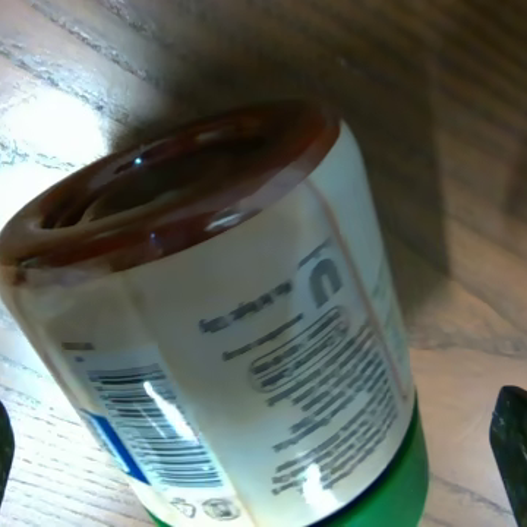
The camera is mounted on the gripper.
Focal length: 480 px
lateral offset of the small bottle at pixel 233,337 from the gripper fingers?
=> Left: 0.1 cm
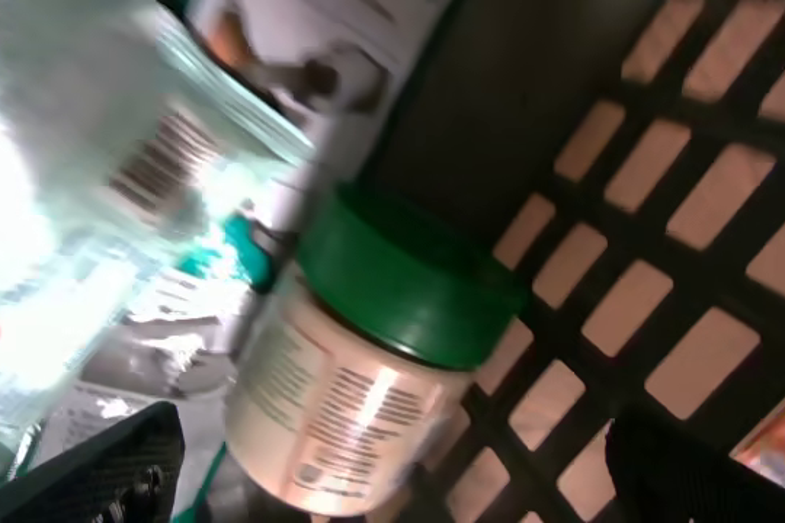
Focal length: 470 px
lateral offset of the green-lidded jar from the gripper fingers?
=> Left: 0.7 cm
